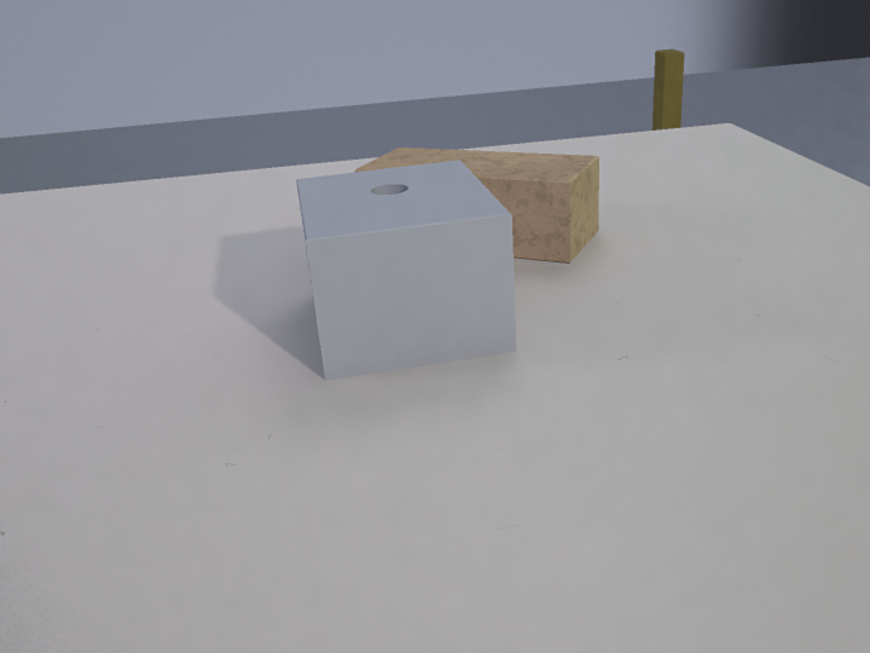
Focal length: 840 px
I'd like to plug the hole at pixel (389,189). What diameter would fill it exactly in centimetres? 1.2
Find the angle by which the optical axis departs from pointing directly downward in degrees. 65
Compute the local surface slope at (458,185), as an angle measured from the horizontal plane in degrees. 0
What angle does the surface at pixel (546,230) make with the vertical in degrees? 0
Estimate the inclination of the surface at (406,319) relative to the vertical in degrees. 0
